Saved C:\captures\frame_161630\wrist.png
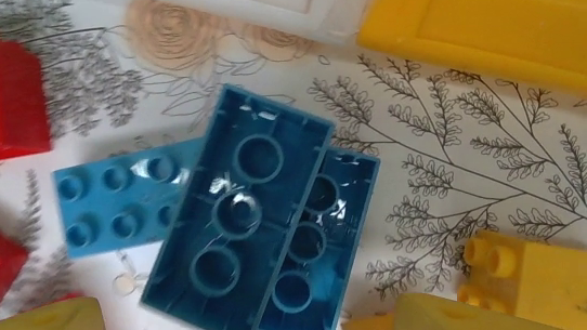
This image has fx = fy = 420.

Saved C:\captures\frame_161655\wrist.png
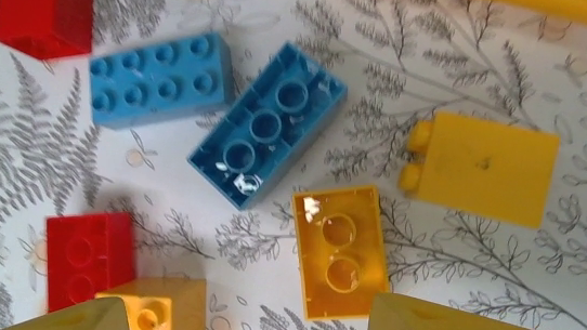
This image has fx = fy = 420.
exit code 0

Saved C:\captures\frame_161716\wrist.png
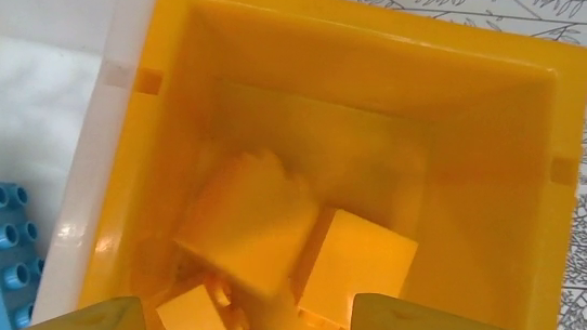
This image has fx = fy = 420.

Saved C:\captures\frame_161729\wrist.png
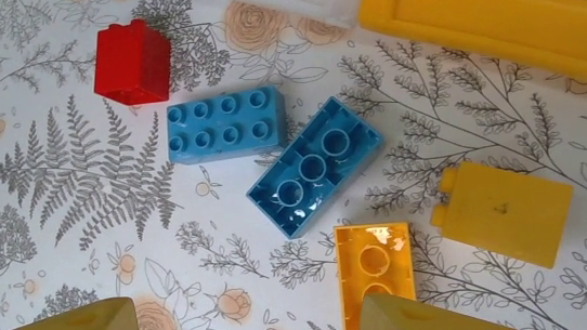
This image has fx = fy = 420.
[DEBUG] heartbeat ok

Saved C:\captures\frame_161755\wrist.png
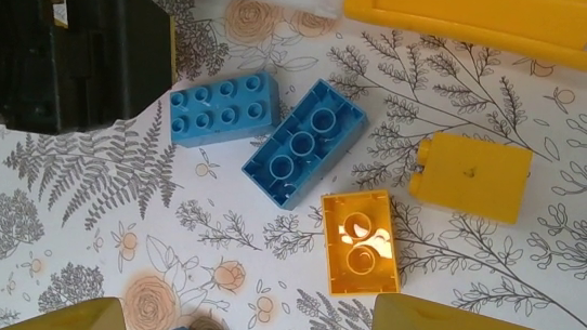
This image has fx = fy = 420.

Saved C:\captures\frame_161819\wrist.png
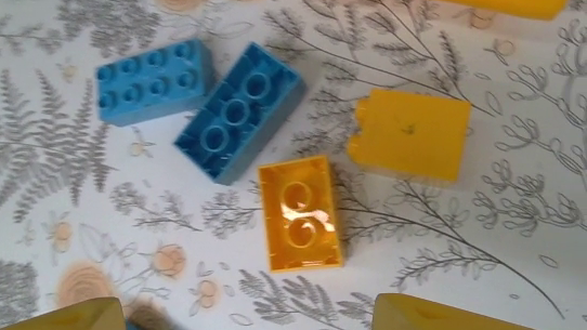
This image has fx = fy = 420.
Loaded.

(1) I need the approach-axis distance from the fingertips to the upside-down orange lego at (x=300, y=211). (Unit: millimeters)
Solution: 90 millimetres
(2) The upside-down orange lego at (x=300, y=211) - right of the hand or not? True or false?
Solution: true
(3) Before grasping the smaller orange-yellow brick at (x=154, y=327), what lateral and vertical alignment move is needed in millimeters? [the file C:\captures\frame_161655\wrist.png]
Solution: left by 33 millimetres, then down by 50 millimetres
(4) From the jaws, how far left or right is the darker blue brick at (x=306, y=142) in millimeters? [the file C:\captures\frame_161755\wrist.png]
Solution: right by 33 millimetres
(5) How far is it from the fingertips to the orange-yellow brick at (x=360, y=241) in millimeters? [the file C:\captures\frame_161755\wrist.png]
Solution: 121 millimetres
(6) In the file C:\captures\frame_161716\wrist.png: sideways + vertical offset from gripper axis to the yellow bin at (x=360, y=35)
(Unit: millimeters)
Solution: right by 31 millimetres, then up by 52 millimetres
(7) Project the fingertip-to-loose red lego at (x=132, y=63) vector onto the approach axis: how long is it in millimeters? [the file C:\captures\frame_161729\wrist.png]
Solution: 167 millimetres
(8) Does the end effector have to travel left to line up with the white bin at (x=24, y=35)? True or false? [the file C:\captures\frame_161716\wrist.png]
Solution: true
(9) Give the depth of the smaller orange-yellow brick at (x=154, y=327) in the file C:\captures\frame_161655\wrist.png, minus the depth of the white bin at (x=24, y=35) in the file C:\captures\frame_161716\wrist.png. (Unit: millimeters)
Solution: -37 millimetres
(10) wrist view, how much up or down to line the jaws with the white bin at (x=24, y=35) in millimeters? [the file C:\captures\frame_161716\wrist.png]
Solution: up by 40 millimetres
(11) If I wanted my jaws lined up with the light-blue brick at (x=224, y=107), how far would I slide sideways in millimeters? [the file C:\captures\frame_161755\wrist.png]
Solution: left by 11 millimetres
